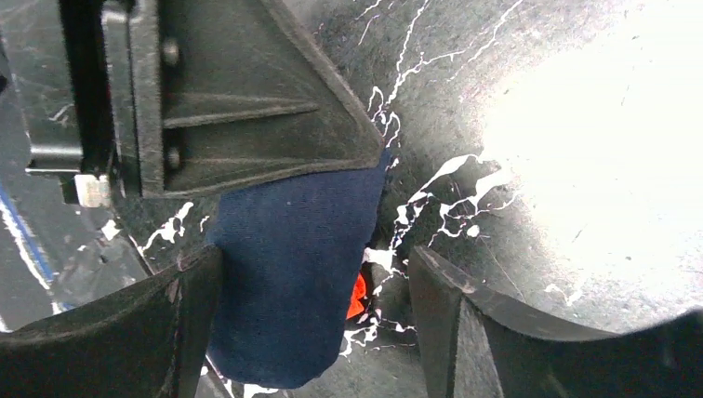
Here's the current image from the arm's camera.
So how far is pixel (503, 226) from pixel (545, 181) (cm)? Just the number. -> 2.2
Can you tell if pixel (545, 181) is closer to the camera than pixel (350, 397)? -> yes
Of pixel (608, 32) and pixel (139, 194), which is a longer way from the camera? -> pixel (608, 32)
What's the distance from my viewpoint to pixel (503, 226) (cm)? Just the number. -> 15.7
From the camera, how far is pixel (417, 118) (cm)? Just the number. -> 16.4
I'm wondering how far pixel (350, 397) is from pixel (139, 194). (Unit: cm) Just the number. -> 13.1
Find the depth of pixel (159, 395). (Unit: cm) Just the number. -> 9.0
